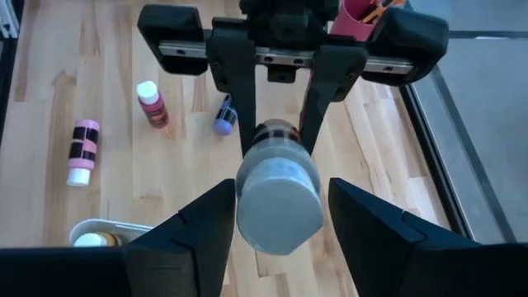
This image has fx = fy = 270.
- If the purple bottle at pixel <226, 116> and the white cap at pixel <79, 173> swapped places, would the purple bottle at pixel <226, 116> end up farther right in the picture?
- No
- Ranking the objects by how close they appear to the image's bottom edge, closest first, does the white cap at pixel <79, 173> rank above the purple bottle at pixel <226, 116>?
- Yes
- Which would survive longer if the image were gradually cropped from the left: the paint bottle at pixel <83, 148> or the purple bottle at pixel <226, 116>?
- The purple bottle
